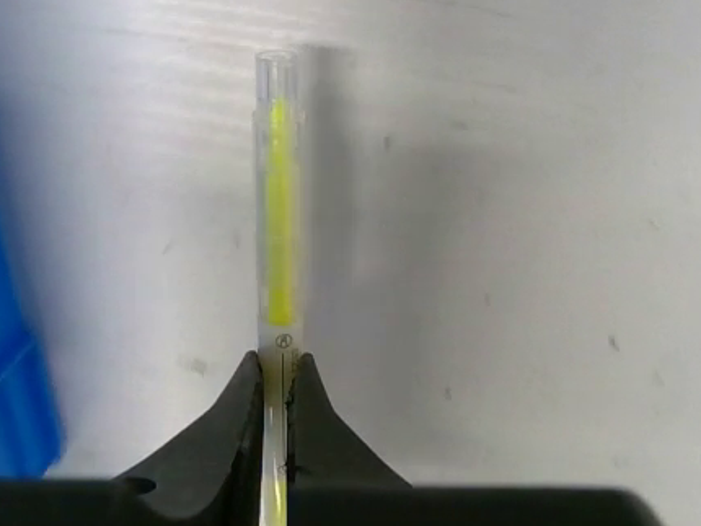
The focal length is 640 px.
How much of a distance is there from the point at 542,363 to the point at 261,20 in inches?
4.18

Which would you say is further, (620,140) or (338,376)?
(338,376)

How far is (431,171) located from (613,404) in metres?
0.082

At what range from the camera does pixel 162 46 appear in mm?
132

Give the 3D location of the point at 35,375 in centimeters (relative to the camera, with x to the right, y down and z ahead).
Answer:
(-9.1, 3.3, 17.7)

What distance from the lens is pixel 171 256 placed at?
158mm

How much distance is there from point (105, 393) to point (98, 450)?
0.027m

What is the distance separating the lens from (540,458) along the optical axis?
7.18 inches

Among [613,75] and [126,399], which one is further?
[126,399]

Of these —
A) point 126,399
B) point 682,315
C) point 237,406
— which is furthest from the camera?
point 126,399

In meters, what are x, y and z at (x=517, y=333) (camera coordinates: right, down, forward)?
(0.041, 0.018, 0.161)

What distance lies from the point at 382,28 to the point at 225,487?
93 millimetres

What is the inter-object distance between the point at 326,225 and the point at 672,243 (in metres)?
0.077

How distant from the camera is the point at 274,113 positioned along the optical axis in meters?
0.135

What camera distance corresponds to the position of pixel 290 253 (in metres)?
0.145

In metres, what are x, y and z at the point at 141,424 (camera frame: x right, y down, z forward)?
(-0.065, 0.050, 0.191)

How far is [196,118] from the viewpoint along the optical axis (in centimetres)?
14.0

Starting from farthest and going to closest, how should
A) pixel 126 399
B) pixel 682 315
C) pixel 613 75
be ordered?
pixel 126 399 > pixel 682 315 > pixel 613 75

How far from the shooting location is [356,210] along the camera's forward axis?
14.8 cm

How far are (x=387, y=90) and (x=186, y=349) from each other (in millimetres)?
89

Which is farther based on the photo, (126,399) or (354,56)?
(126,399)

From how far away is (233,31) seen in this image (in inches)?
5.11

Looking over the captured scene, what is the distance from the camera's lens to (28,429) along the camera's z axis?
177 mm
